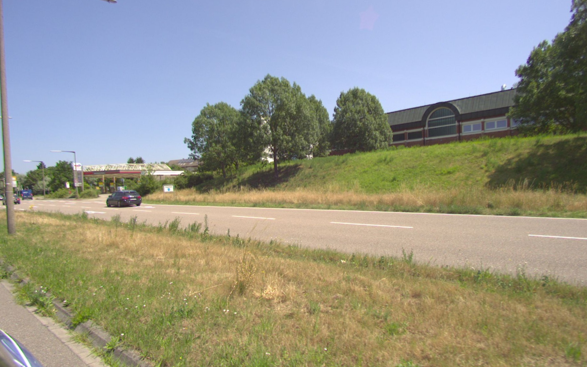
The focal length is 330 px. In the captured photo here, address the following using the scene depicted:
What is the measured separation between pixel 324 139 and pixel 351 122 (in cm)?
796

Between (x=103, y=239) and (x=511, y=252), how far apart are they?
377 inches

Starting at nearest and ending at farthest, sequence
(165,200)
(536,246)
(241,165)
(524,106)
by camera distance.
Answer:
(536,246) → (524,106) → (165,200) → (241,165)

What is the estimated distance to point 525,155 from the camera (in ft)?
69.9

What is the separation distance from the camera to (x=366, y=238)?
891 centimetres

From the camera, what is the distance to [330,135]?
134 feet

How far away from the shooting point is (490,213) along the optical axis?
12408 millimetres

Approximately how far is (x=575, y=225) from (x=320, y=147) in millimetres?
39404

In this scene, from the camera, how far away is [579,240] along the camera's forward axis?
24.1 ft

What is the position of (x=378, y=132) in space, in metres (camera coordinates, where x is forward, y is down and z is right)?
(39.27, -5.76, 9.96)

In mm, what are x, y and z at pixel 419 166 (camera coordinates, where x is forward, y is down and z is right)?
(25286, -1225, 9443)

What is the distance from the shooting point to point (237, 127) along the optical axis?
3450 cm

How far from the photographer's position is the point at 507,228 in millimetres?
9425

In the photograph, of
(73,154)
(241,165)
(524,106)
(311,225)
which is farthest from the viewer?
(73,154)

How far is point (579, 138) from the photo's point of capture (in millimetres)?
21152

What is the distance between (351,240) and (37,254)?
745 centimetres

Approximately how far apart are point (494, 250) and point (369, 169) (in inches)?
855

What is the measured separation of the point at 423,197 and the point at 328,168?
17.6 meters

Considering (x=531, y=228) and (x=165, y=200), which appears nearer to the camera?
(x=531, y=228)

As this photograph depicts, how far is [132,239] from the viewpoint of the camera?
8.46 meters

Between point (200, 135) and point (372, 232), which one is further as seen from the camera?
point (200, 135)

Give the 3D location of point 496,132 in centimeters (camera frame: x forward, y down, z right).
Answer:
(3741, -552, 2236)

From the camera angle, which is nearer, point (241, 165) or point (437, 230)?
point (437, 230)
